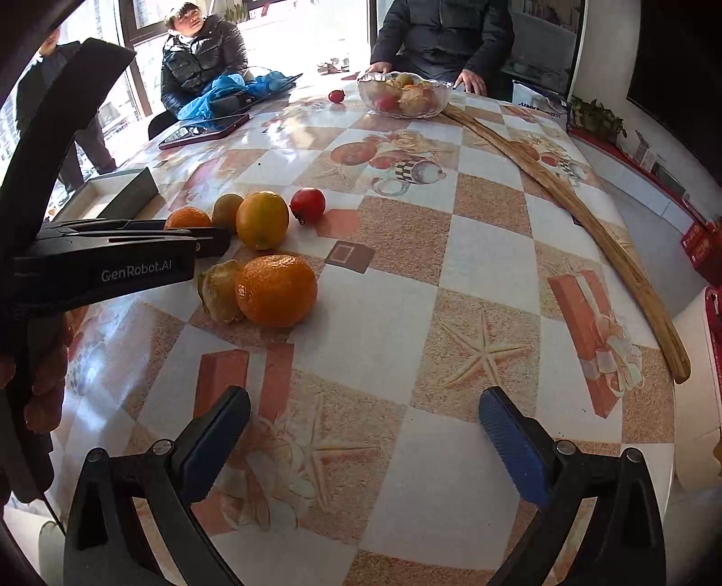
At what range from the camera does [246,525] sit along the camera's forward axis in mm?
83

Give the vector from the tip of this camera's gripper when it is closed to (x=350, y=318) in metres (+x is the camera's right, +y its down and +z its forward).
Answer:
(-0.008, -0.031, 0.007)

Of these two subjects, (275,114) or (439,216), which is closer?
(439,216)

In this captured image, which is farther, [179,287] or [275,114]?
[275,114]

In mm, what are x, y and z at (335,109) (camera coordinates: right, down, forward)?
(-40, -272, 311)

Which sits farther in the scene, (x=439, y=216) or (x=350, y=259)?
(x=439, y=216)

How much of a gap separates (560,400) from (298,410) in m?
0.126

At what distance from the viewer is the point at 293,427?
4.25 inches

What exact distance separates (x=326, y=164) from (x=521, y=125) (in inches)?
12.29

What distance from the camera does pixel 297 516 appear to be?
87 mm

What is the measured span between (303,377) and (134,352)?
11.2 centimetres

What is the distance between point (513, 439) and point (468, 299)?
0.081m

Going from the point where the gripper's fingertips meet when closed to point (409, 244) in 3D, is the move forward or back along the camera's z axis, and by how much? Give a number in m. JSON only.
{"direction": "forward", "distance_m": 0.032}

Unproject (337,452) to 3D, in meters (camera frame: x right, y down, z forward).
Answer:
(-0.011, 0.059, 0.102)

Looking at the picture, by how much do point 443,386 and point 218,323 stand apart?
0.118 meters

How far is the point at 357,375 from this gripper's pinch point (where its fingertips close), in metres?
0.012

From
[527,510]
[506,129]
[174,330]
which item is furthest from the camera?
[506,129]

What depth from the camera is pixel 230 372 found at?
4.78 inches

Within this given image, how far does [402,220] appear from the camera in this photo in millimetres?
174

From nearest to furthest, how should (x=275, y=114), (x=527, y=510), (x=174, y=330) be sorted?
(x=527, y=510)
(x=174, y=330)
(x=275, y=114)

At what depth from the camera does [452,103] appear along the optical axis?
0.340 m

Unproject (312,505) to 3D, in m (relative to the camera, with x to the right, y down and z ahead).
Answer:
(-0.021, 0.079, 0.090)

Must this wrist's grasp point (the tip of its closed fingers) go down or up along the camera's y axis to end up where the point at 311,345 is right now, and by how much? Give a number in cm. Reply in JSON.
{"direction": "up", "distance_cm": 1.9}

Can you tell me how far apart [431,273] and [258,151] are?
228 millimetres

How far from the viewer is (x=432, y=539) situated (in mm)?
80

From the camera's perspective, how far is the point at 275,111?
32.8cm

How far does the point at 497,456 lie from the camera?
0.097m
